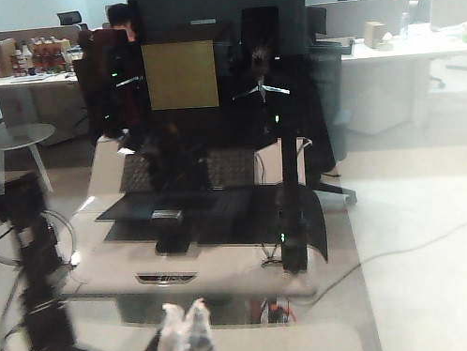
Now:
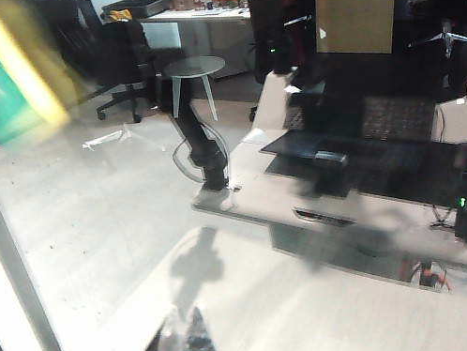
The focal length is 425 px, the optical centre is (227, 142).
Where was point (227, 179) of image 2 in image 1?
[61, 258]
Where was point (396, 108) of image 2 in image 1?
[222, 159]
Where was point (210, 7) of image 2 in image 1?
[32, 72]
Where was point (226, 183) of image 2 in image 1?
[60, 262]
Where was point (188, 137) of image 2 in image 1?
[8, 219]
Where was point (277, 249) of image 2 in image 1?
[127, 322]
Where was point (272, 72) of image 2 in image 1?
[103, 136]
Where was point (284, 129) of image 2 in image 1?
[121, 193]
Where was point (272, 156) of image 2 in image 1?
[110, 223]
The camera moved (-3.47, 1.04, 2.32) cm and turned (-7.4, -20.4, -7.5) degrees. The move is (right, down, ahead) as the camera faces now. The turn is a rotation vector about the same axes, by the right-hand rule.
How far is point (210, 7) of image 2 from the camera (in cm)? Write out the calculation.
Match in image 1: (32, 72)
Lens distortion: small
Corrected for the turn = (32, 72) rotated by (7.4, 20.4, 7.5) degrees = (205, 8)
Shift in x = 205 - 210 = -5 px, too small to triangulate
Estimated depth ≈ 391.1 cm
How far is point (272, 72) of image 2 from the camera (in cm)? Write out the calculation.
Match in image 1: (103, 136)
Lens distortion: small
Corrected for the turn = (103, 136) rotated by (7.4, 20.4, 7.5) degrees = (262, 76)
Shift in x = 262 - 272 = -10 px
Pixels from centre = 262 - 227 = 35 px
Depth = (focal length × move right - pixels from centre × move ahead) / shift = (425 × (-3.47) - 35 × 2.32) / (-10) = (-1474.75 - 81.2) / (-10) = -1555.95 / (-10) = 155.6 cm
